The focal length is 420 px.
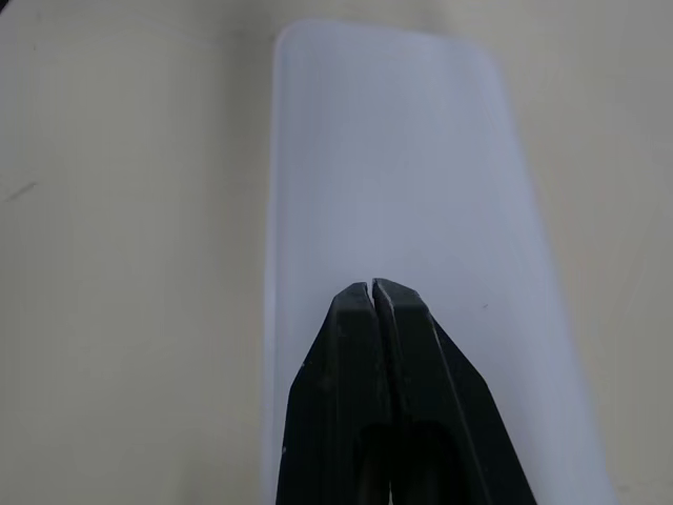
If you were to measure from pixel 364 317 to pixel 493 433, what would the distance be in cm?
2.8

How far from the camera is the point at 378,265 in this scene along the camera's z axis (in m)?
0.113

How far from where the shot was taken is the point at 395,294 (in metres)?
0.081

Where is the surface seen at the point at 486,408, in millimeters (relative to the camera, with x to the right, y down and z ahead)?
(23, 23, 61)

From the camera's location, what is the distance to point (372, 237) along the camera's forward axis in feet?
0.381

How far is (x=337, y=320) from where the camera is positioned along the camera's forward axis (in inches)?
2.95

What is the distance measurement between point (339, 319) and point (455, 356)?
2.1 cm

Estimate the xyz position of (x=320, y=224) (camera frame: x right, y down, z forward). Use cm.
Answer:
(-0.3, -0.8, 11.6)

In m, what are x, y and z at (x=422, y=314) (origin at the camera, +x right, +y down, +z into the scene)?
(0.016, 0.011, 0.073)

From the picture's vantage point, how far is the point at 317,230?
116mm

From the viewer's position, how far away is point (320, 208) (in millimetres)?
118

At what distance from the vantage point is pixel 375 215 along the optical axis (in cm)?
11.9

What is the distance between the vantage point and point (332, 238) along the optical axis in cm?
11.5

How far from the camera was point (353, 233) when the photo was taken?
0.116 m
